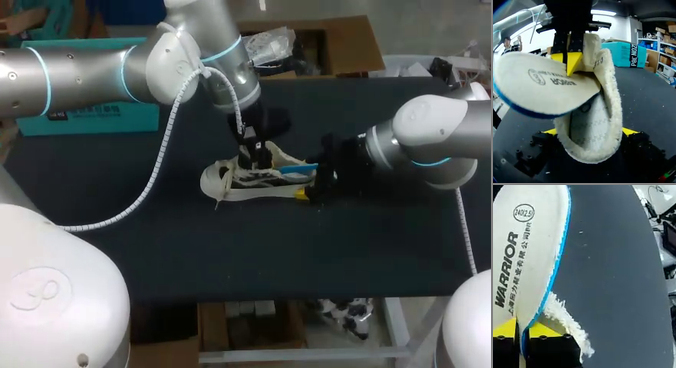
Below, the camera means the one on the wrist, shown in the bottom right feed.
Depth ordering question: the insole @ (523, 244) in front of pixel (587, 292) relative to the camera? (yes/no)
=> Yes.
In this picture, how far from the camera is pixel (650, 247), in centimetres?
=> 28.4
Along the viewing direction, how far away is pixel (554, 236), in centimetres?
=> 9.3
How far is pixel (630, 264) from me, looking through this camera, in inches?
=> 9.9
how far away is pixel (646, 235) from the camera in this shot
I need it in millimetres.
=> 288
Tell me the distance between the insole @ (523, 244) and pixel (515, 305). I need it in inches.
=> 1.5
